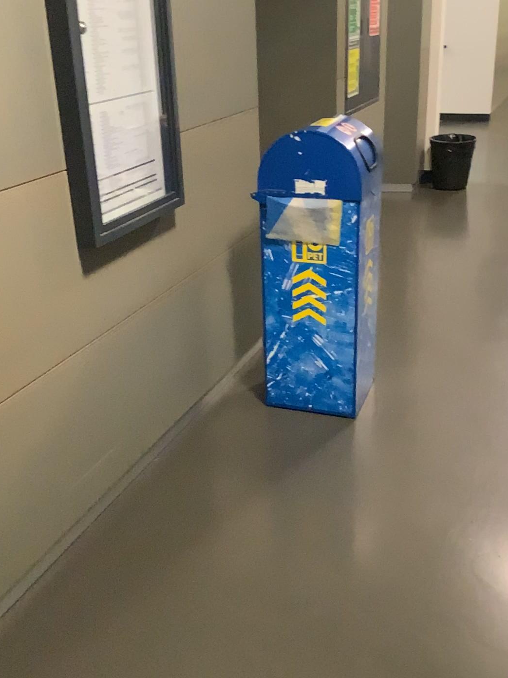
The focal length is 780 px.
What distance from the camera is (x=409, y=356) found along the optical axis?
346 centimetres

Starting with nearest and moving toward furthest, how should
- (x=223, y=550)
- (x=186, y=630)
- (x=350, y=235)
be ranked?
(x=186, y=630), (x=223, y=550), (x=350, y=235)

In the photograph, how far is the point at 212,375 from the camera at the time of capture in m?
3.18

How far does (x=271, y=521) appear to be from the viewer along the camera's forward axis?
2.41m

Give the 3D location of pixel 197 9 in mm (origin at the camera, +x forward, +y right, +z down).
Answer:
(2644, -194, -1135)

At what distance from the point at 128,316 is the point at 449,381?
4.72 feet

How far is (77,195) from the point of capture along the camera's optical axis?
2099 millimetres

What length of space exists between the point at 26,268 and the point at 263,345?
4.24 ft

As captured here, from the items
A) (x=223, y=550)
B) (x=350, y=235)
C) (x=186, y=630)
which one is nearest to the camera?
(x=186, y=630)

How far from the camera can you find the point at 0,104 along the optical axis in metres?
1.80

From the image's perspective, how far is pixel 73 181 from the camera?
2083 millimetres

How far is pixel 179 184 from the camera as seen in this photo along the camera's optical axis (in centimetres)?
264

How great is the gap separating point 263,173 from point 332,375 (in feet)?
2.63

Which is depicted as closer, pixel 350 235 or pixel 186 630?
pixel 186 630

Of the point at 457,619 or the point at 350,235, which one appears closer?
the point at 457,619

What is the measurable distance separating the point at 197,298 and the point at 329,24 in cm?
193

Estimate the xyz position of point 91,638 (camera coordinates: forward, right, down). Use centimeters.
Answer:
(197, -41, 75)

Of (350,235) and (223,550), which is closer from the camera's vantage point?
(223,550)

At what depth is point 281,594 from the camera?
6.92ft

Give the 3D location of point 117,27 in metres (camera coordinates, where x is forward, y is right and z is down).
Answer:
(2.18, -0.39, -0.89)

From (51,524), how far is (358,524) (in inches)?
35.7

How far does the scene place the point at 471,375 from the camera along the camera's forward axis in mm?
3267

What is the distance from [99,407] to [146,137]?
2.82ft
